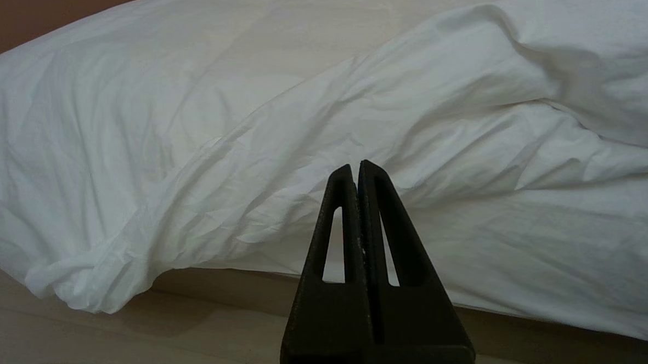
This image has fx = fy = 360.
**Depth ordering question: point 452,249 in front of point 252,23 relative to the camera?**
Yes.

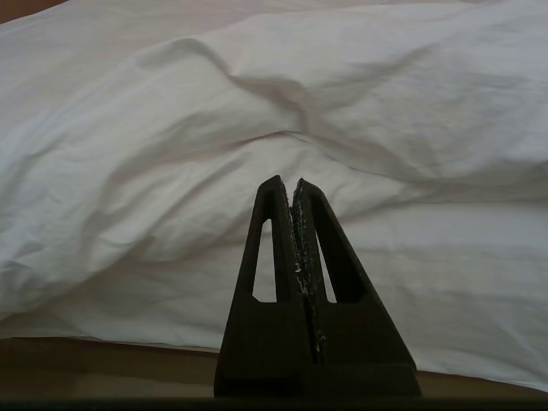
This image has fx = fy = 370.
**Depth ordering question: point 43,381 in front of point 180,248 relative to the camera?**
No.

